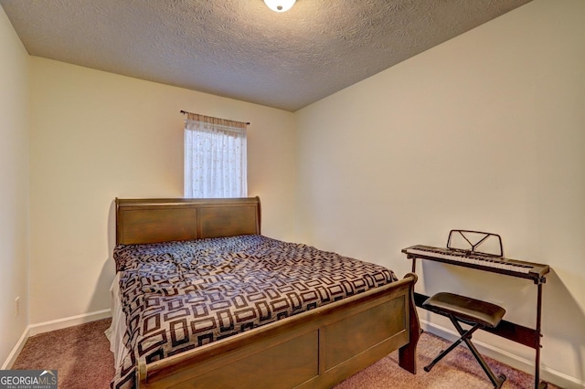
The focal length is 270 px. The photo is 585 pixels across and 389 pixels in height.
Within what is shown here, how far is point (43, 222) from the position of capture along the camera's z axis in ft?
8.57

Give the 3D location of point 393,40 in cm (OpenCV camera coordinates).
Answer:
(88, -133, 234)

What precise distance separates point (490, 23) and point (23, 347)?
15.4 feet

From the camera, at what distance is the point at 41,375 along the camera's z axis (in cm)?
182

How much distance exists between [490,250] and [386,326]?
1.09 m

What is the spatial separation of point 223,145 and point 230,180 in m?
0.47

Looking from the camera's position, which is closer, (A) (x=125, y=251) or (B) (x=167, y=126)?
(A) (x=125, y=251)

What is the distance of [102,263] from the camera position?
2.89 metres

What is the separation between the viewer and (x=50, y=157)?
2.64 meters

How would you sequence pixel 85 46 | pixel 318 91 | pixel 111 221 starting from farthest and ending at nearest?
pixel 318 91
pixel 111 221
pixel 85 46

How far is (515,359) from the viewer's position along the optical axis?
6.55ft

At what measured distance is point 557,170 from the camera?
1.81m

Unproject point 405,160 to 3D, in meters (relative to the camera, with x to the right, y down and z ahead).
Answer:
(1.15, -0.35, 2.74)

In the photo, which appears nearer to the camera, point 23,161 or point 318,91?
point 23,161

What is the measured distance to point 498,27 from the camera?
2068 millimetres

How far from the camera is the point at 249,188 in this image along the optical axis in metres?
3.88

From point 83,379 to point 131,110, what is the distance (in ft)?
8.35

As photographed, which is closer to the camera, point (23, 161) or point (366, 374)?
point (366, 374)

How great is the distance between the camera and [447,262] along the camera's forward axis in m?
2.09

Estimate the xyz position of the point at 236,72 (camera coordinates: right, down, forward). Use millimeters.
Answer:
(-603, -1309, 2893)

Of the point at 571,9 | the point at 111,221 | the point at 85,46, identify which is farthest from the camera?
the point at 111,221

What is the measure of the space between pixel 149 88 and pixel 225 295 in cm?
277

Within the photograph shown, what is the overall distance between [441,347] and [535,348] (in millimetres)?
676
